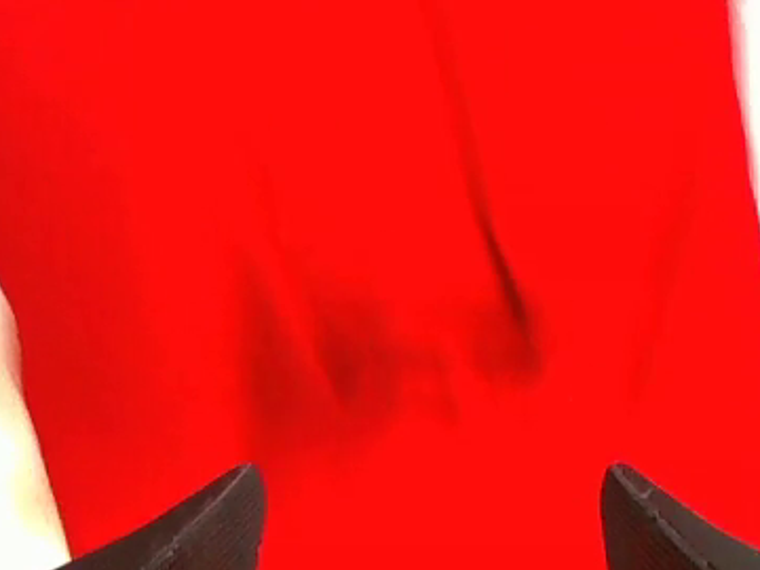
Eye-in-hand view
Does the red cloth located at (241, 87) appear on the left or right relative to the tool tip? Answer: left
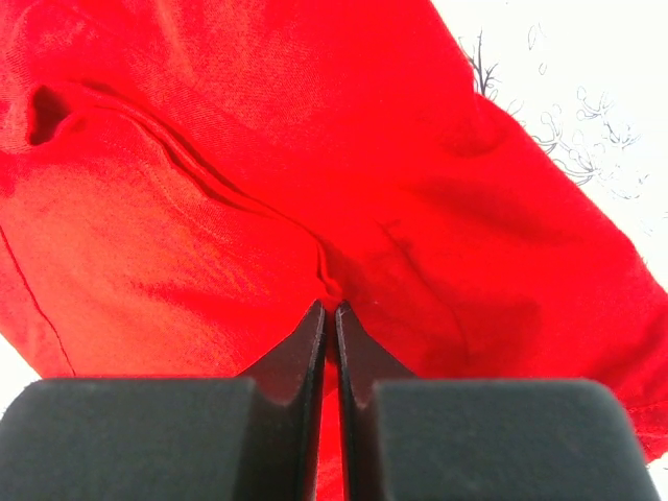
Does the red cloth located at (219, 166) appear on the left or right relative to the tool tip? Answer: left
